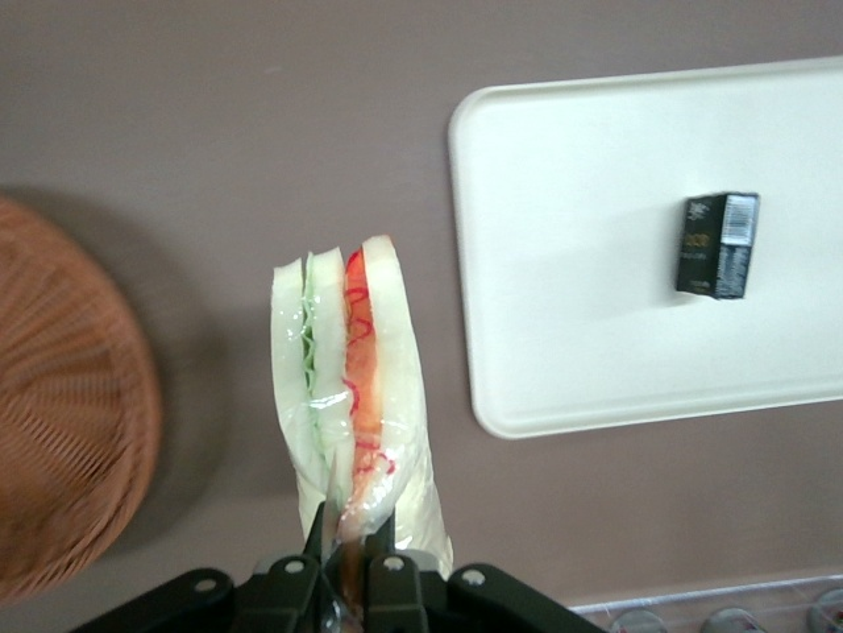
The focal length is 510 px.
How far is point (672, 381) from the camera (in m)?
0.416
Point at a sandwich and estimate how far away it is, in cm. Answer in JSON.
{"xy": [354, 396], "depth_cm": 15.1}
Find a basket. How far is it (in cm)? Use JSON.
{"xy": [66, 422], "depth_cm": 38.0}
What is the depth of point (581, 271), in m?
0.396
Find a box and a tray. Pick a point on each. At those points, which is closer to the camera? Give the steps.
Box: at (717, 245), depth ~ 35.1 cm
Tray: at (553, 292), depth ~ 39.8 cm
Depths: 35.1 < 39.8
Closer: box
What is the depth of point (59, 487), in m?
0.387
